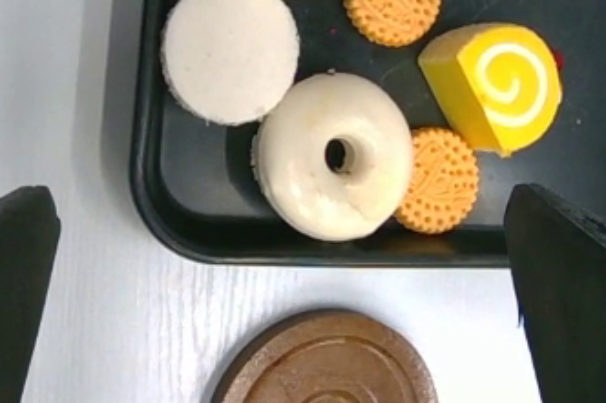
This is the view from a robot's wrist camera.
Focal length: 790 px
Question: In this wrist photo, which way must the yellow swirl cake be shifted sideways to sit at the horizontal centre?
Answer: left

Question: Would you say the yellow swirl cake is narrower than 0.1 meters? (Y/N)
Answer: Y

